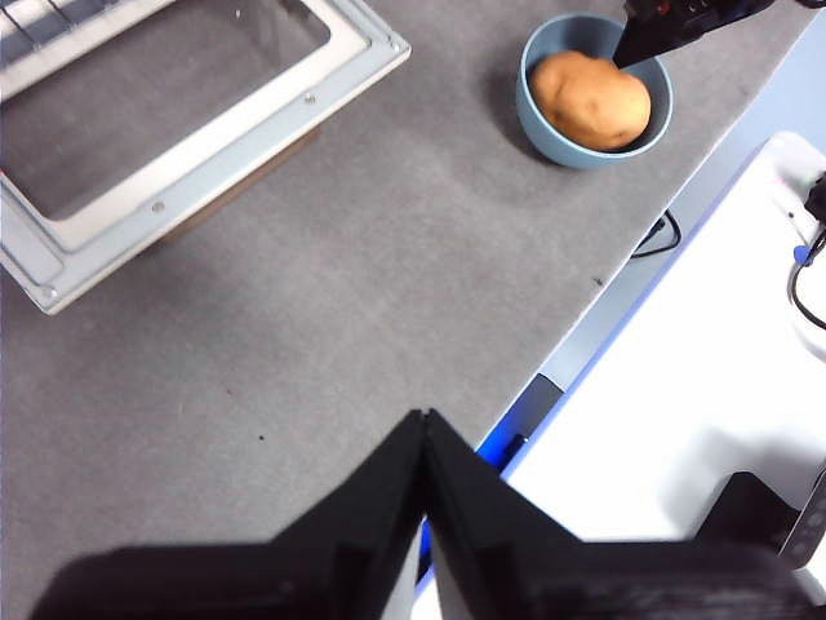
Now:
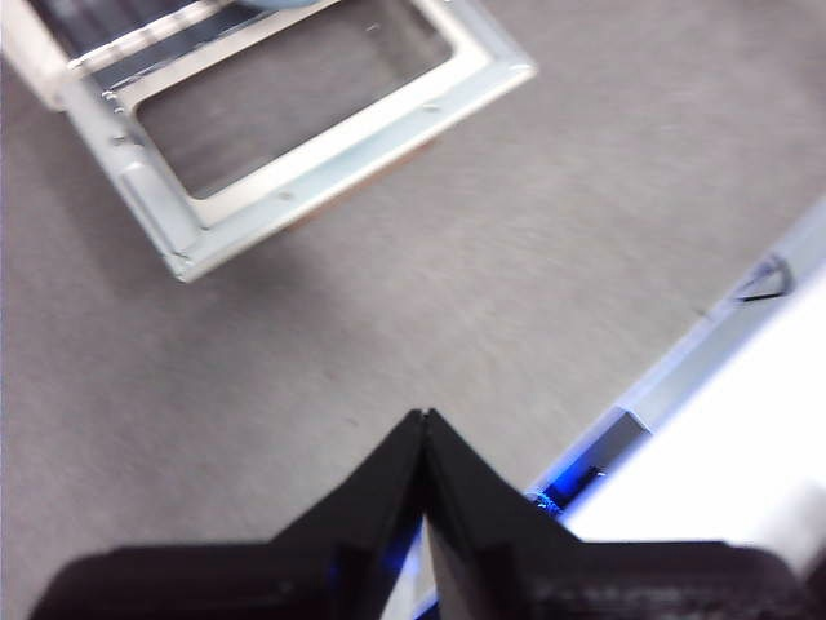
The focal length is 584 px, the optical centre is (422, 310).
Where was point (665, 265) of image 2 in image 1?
[560, 238]
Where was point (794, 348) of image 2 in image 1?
[686, 305]
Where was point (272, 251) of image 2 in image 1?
[152, 266]
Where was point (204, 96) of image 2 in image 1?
[54, 103]
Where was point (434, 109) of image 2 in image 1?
[312, 98]
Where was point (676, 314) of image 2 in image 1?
[576, 285]
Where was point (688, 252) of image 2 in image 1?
[580, 223]
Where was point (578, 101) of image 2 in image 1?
[460, 80]
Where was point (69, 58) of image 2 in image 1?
out of view
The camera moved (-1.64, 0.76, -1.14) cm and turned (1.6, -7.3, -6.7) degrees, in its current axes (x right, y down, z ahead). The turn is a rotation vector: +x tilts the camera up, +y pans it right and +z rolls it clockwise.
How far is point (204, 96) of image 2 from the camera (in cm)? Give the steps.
Match in image 1: (54, 103)
Lens distortion: small
Without the rotation = (54, 103) rotated by (-1.6, 7.3, 6.7) degrees = (177, 100)
Shift in x = 177 - 204 = -27 px
Pixels from centre = 177 - 422 = -245 px
Depth = (focal length · move right - pixels from centre · move ahead) / shift = (584 · (-1.64) - (-245) · (-1.14)) / (-27) = (-957.76 - 279.3) / (-27) = -1237.06 / (-27) = 45.8 cm
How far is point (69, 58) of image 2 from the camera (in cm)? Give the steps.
Match in image 1: out of view, so can't triangulate
Depth ≈ 37.7 cm
